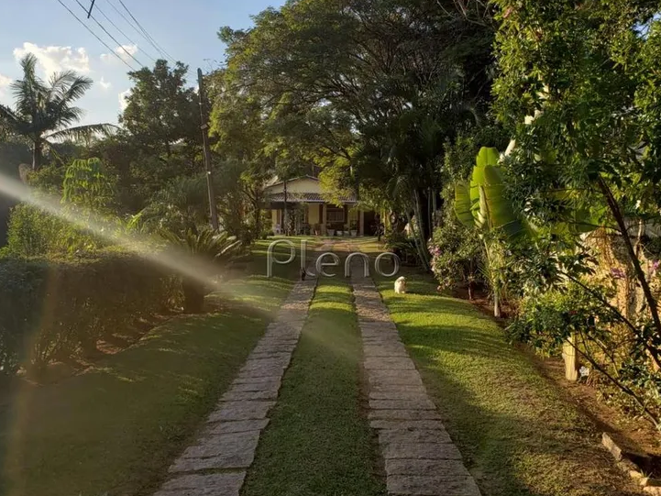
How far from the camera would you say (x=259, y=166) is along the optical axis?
27.4 metres

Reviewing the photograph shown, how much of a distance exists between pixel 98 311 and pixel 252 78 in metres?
13.6

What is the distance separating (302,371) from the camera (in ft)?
20.6

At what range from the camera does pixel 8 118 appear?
81.3 ft

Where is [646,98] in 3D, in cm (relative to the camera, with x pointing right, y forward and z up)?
(195, 317, 92)

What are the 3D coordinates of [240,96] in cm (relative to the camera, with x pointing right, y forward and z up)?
(-338, 1948, 569)

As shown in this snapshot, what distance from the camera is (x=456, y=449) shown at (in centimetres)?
407

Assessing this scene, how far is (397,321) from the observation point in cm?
948

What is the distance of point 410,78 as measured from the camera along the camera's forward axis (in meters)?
17.7

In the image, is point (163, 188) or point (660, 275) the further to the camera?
point (163, 188)

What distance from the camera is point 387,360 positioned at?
688cm

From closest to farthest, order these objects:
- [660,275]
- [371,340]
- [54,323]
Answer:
[660,275]
[54,323]
[371,340]

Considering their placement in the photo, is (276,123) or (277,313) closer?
(277,313)

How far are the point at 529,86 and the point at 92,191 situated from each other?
9910mm

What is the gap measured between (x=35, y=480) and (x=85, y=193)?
864 cm

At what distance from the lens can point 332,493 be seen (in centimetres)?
336

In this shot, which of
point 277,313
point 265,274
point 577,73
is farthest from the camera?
point 265,274

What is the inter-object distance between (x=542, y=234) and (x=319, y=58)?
1530 cm

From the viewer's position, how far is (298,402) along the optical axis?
518cm

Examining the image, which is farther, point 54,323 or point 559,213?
point 54,323

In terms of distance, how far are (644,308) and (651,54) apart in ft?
7.68

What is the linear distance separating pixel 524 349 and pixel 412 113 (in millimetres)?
9301

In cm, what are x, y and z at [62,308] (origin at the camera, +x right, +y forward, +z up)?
(-309, 594, -70)
